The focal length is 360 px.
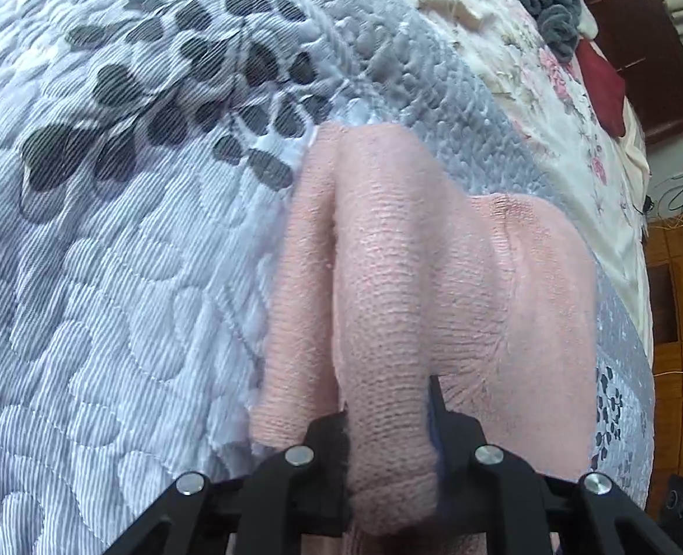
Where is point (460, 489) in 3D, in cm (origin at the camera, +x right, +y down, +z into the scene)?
(2.7, 5.1, 7.2)

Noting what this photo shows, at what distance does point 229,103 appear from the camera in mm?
152

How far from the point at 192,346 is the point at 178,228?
0.05 metres

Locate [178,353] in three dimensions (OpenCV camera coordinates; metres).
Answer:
(-0.061, 0.026, 0.121)

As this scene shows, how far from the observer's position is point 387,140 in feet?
0.48

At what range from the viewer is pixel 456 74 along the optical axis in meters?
0.29

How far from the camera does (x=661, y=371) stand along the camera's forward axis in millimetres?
1291

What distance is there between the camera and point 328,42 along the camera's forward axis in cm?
18.9

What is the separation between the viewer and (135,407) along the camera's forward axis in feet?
0.34

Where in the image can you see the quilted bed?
(100, 269)

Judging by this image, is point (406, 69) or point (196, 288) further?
point (406, 69)

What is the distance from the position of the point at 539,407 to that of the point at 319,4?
27.1 cm

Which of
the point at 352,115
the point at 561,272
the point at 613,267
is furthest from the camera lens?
the point at 613,267

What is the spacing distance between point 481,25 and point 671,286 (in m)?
2.08

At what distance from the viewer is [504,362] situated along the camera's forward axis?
0.491 ft

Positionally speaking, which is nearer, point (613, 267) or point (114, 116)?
point (114, 116)

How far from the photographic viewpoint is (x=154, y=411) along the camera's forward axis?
107 millimetres

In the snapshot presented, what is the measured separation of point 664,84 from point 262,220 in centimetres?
191.8
